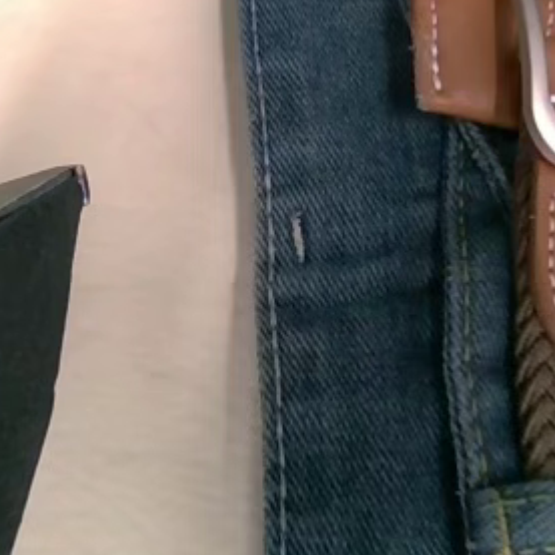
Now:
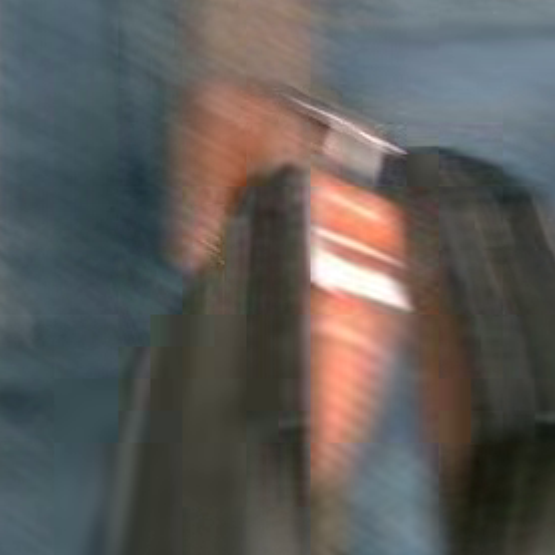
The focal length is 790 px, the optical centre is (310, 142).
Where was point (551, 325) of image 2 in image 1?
on the gripper
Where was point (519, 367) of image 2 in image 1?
on the gripper
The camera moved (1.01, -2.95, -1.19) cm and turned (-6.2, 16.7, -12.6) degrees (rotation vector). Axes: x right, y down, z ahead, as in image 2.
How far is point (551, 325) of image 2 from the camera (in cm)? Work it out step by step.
Same point in image 1: it moves with the camera, so can't triangulate
Depth ≈ 6.4 cm
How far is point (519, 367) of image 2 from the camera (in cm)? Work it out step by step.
Same point in image 1: it moves with the camera, so can't triangulate
Depth ≈ 6.1 cm
